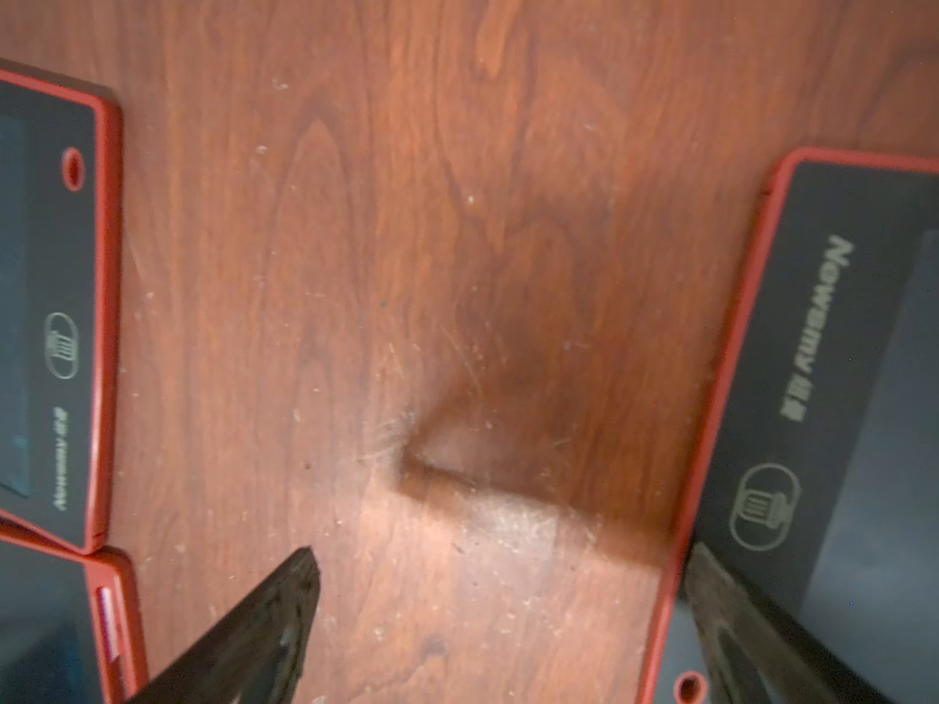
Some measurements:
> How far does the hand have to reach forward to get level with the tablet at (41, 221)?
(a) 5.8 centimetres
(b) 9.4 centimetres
(a) 5.8 centimetres
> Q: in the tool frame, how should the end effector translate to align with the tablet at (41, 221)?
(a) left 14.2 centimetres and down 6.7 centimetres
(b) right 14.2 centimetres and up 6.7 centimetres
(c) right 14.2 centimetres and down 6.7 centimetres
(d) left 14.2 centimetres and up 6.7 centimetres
(d) left 14.2 centimetres and up 6.7 centimetres
